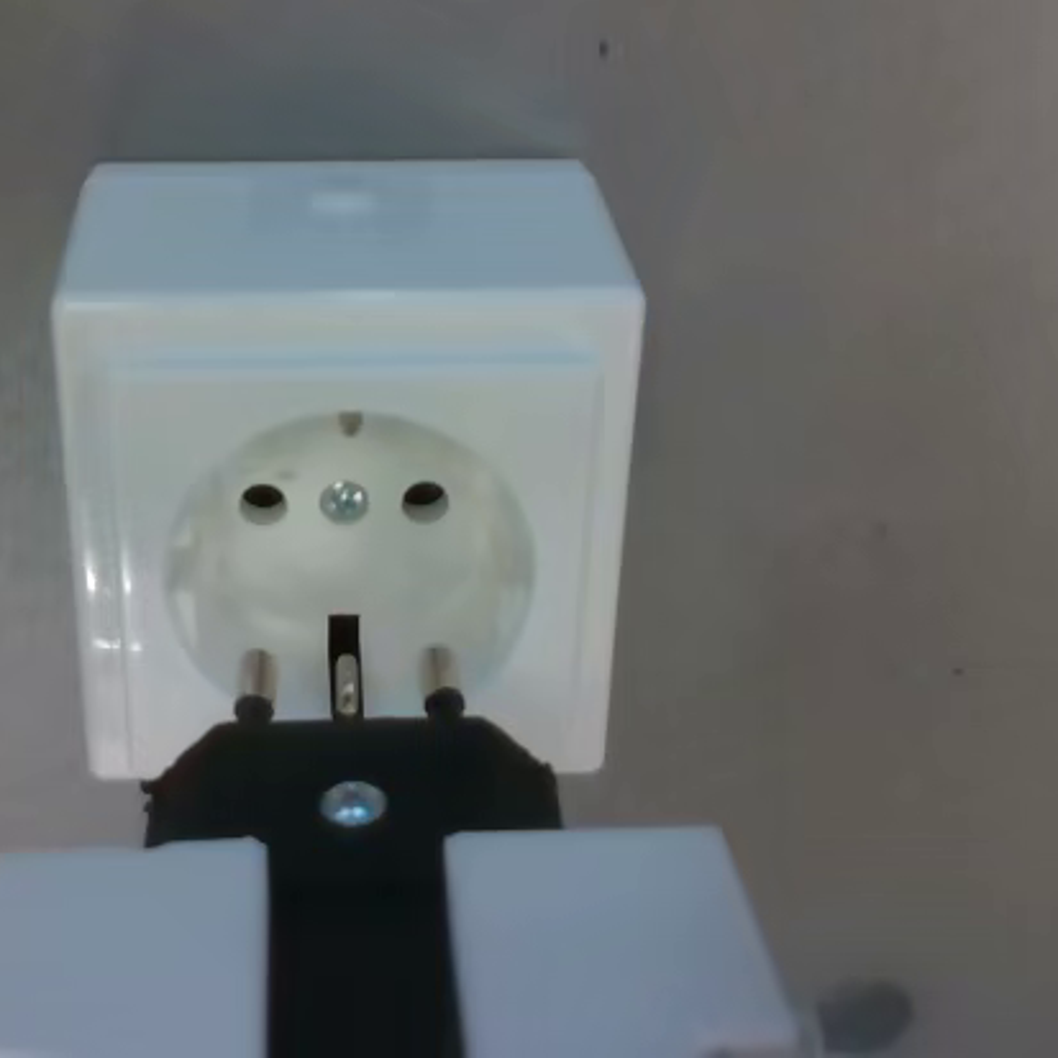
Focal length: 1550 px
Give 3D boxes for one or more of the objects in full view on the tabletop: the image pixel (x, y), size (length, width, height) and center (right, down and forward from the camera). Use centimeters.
- white power socket: [398, 398]; [5.8, 5.8, 5.2]; [-2.2, -1.0, 18.3] cm

